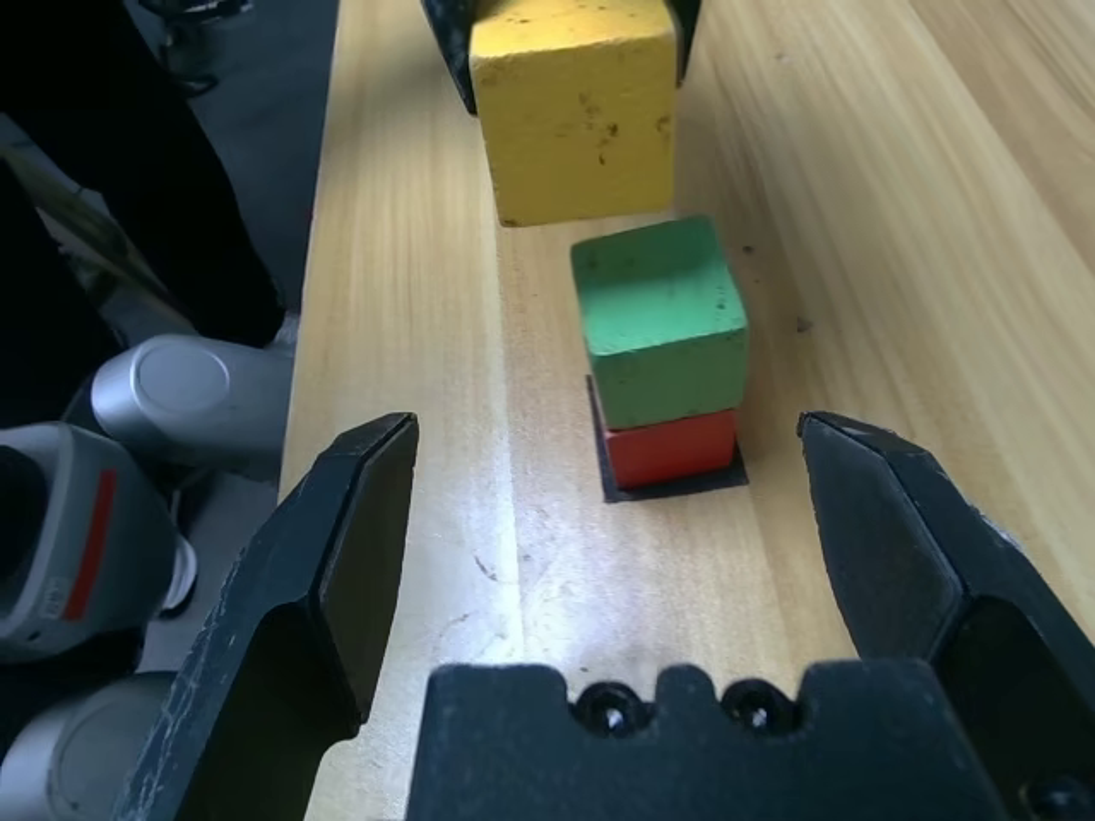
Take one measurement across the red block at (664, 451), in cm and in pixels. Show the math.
Actual span ≈ 4.0 cm
Endpoints: (610, 461), (736, 440)
Span in pixels = √((736 − 610)² + (461 − 440)²) = 128 px
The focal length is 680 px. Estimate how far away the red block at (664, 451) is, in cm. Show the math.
Depth = focal length × actual span ÷ span in pixels = 680 × 4.0 ÷ 128 = 21.2 cm
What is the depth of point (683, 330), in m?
0.169
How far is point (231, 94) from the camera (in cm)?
162.9
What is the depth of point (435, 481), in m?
0.242
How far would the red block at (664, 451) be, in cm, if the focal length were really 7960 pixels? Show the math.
Depth = focal length × actual span ÷ span in pixels = 7960 × 4.0 ÷ 128 = 248.8 cm
